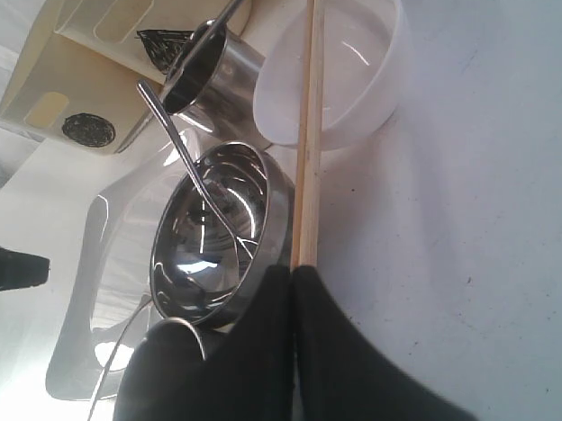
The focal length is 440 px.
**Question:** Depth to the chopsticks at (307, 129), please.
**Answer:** Its depth is about 23.4 cm.

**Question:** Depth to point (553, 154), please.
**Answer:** Its depth is about 23.0 cm.

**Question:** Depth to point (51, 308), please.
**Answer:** Its depth is about 64.4 cm.

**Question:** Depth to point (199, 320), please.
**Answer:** Its depth is about 27.8 cm.

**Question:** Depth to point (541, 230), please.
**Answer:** Its depth is about 21.9 cm.

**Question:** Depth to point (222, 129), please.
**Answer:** Its depth is about 43.2 cm.

